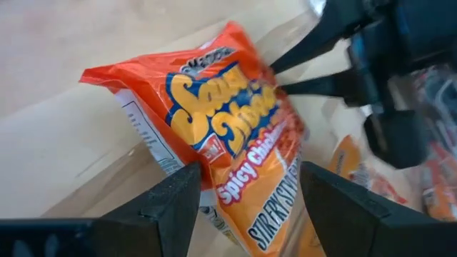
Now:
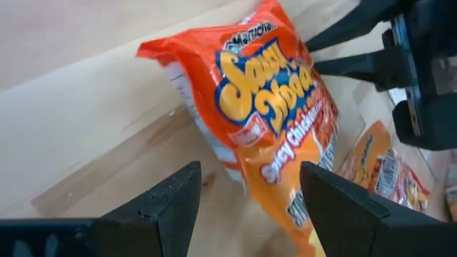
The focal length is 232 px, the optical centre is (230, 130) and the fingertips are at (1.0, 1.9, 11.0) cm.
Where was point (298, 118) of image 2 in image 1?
[261, 137]
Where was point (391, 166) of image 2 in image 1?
[363, 181]
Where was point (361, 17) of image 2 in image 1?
[322, 35]
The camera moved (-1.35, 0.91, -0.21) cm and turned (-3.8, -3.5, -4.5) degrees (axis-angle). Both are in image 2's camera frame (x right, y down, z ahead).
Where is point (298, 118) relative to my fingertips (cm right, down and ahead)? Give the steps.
Same point in image 1: (261, 137)
Lens distortion: small
Corrected for the turn = (261, 137) rotated by (3.8, 3.5, 4.5) degrees = (275, 125)
Parallax in x = 275 - 298 = -23 px
Pixels from centre = 275 - 230 = 45 px
Depth = (focal length × move right - pixels from centre × move ahead) / parallax = (232 × (-1.35) - 45 × (-0.21)) / (-23) = (-313.2 - (-9.45)) / (-23) = -303.75 / (-23) = 13.2 cm
Right of the camera = (x - centre x) × depth / focal length = (298 - 230) × 13.2 / 232 = 3.9 cm
Down from the camera = (y - centre y) × depth / focal length = (118 - 130) × 13.2 / 232 = -0.7 cm
Offset = (right, down, depth) - fingertips = (3.9, -0.7, 13.2) - (1.0, 1.9, 11.0) = (2.9, -2.6, 2.2) cm
Is that point where the fingertips would close? no
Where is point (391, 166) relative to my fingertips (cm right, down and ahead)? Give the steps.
Same point in image 1: (363, 181)
Lens distortion: small, but the shift is too small to rely on once the turn is undone
Depth ≈ 19.7 cm
Right of the camera ≈ 13.9 cm
Down from the camera ≈ 3.1 cm
Offset = (right, down, depth) - fingertips = (13.9, 3.1, 19.7) - (1.0, 1.9, 11.0) = (12.9, 1.2, 8.7) cm
Is that point where the fingertips would close? no
